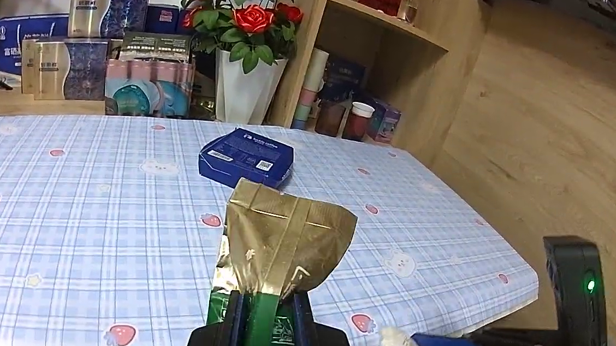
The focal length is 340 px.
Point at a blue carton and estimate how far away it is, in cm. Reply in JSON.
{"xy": [240, 154], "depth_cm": 54.6}
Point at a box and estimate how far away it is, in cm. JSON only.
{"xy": [106, 9], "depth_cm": 68.3}
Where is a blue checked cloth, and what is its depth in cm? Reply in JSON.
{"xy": [45, 252], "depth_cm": 32.0}
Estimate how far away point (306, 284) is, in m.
0.117
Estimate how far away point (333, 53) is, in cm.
105.0
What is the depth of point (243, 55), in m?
0.634
